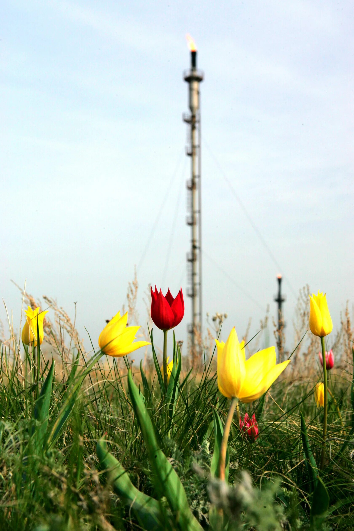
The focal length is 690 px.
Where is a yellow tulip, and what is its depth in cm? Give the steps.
Position in the image: (245, 370)
Edge pixels: (217, 358), (273, 381)
Apparent size = sqrt((273 - 217)^2 + (381 - 358)^2) = 61 px
Real size ≈ 6.2 cm
Distance = focal length * real size / apparent size = 690 * 6.2 / 61 = 70.1 cm
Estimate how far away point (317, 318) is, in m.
0.948
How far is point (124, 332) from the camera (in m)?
0.853
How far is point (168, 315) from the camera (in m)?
0.878
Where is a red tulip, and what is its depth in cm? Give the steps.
Position in the image: (166, 309)
Edge pixels: (160, 289), (169, 329)
Apparent size = sqrt((169 - 160)^2 + (329 - 289)^2) = 41 px
Real size ≈ 5.2 cm
Distance = focal length * real size / apparent size = 690 * 5.2 / 41 = 87.5 cm
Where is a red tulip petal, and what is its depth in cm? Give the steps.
Position in the image: (162, 313)
Edge pixels: (160, 290), (166, 330)
Apparent size = sqrt((166 - 160)^2 + (330 - 290)^2) = 40 px
Real size ≈ 5.1 cm
Distance = focal length * real size / apparent size = 690 * 5.1 / 40 = 88.0 cm
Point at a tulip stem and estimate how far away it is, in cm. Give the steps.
Position in the image: (325, 405)
Edge pixels: (322, 469), (323, 337)
Apparent size = sqrt((323 - 322)^2 + (469 - 337)^2) = 132 px
Real size ≈ 18.0 cm
Distance = focal length * real size / apparent size = 690 * 18.0 / 132 = 94.1 cm
